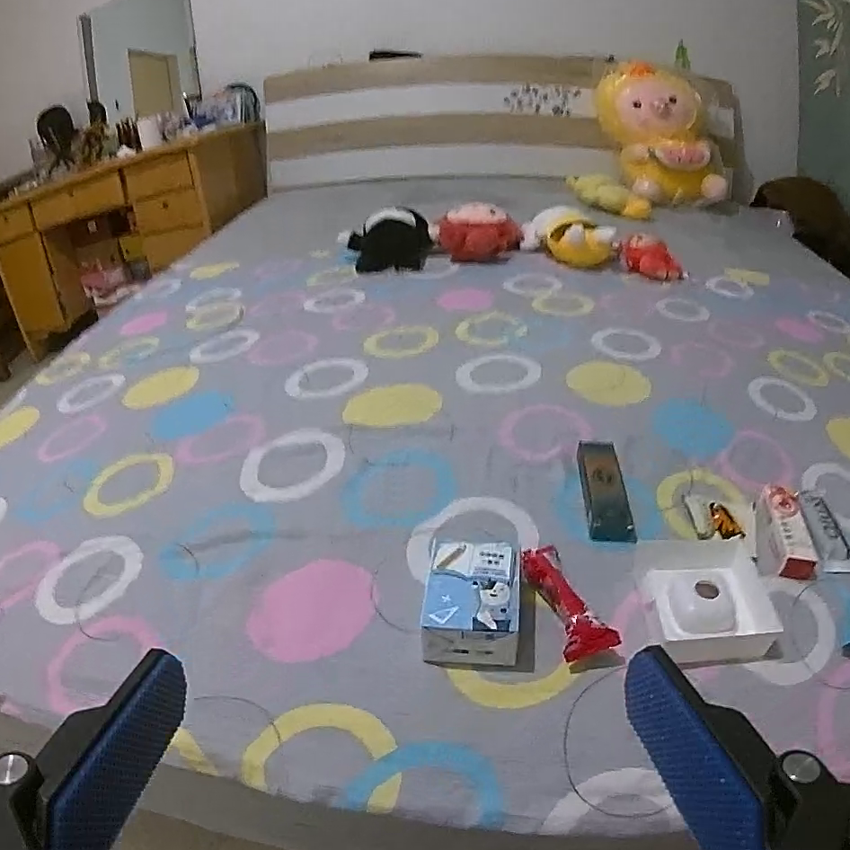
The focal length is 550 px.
The white box at x=671, y=568 and the red wrapper at x=587, y=637: which is further from the camera? Use a full sentence.
Seen from the camera, of the white box at x=671, y=568 and the red wrapper at x=587, y=637 the further one is the white box.
The blue cartoon box at x=472, y=588 — how wide is it in reality? Use a full sentence.
The breadth of the blue cartoon box at x=472, y=588 is about 6.3 cm.
Estimate the camera's range to the wooden dresser at x=182, y=190. Use a full sentence.
The range from the camera to the wooden dresser at x=182, y=190 is 154.1 cm.
Estimate the distance from the camera to the blue cartoon box at x=472, y=588. Use a full sentence.
By my estimate, the blue cartoon box at x=472, y=588 is 36.4 cm from the camera.
